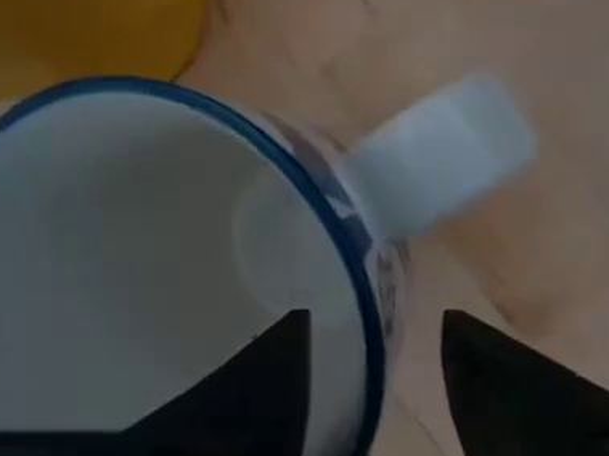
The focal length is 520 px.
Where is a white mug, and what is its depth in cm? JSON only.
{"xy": [71, 275], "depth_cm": 11.5}
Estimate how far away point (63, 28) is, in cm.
12.3
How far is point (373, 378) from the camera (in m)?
0.073
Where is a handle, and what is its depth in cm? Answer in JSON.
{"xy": [453, 146], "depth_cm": 7.5}
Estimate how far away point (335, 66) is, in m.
0.172
